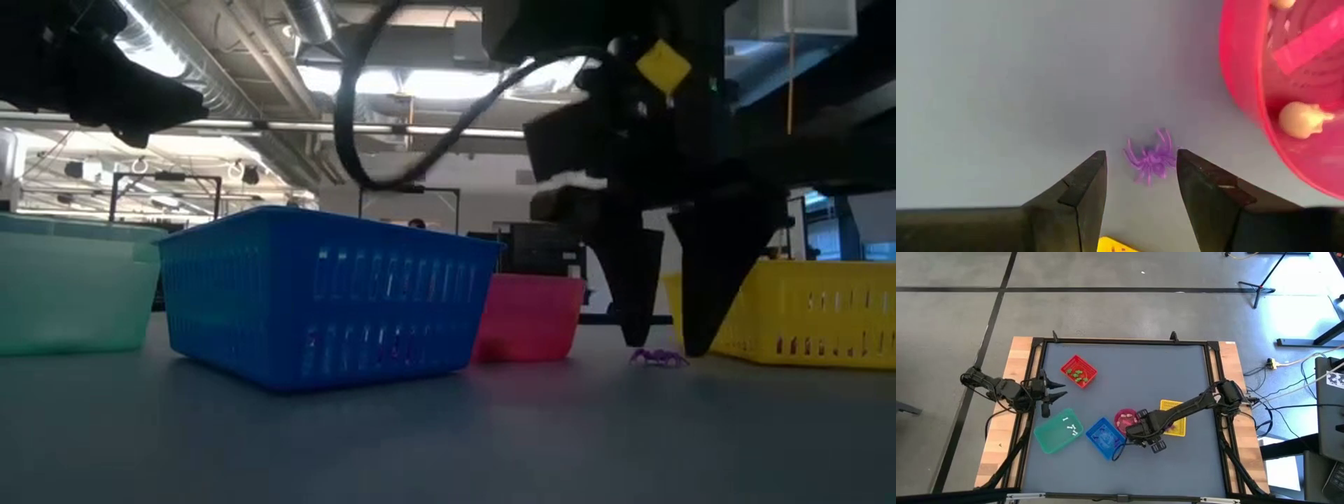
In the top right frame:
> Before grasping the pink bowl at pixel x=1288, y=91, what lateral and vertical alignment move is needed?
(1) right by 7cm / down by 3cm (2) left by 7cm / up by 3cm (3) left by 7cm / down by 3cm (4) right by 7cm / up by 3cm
4
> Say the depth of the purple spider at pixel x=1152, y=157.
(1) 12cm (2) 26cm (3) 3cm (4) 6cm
1
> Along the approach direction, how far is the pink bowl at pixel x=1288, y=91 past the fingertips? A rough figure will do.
1cm
